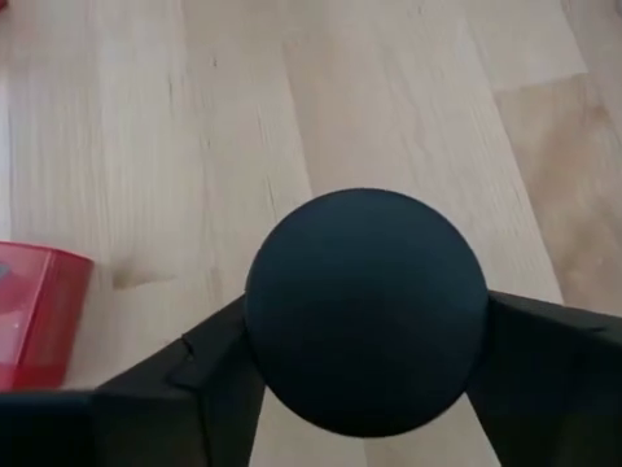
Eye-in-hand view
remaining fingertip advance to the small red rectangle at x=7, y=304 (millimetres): 43
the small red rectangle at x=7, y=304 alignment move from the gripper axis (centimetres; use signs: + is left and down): [+12.9, +2.5]
